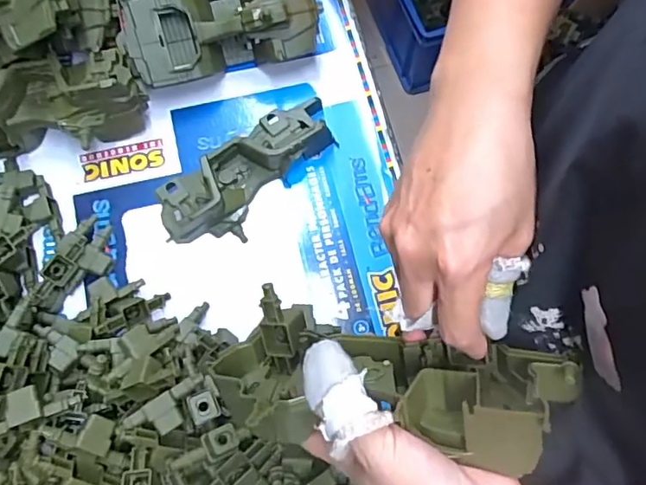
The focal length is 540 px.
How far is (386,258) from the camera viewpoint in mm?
491

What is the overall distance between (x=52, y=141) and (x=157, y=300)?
0.198 meters

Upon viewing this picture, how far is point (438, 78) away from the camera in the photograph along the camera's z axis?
250mm

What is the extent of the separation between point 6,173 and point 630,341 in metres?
0.510

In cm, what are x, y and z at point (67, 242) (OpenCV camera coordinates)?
(-22.2, 0.0, 47.1)

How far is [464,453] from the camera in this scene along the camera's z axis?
244 mm

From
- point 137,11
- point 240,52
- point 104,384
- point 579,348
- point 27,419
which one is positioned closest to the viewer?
point 579,348

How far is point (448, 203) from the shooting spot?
226 millimetres

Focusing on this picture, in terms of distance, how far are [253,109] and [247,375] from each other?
30.3 cm

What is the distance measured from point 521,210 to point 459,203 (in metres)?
0.028

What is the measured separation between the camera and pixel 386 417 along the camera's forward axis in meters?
0.242

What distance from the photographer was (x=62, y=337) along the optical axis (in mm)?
426

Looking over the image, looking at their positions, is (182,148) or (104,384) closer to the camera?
(104,384)

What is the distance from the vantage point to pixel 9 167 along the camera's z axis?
49.8cm

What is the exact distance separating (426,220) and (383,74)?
4.076 ft

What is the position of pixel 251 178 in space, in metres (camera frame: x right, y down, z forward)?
(-0.067, -0.060, 0.505)

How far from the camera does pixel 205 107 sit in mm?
538

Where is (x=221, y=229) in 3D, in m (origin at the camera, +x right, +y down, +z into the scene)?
(-0.093, -0.012, 0.494)

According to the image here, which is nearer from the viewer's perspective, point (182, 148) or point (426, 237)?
point (426, 237)

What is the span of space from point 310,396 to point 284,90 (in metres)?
0.374

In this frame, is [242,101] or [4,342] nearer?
[4,342]

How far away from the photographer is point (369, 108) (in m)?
0.531

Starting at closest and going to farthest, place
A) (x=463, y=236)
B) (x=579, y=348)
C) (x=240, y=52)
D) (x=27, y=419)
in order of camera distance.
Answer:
1. (x=463, y=236)
2. (x=579, y=348)
3. (x=27, y=419)
4. (x=240, y=52)
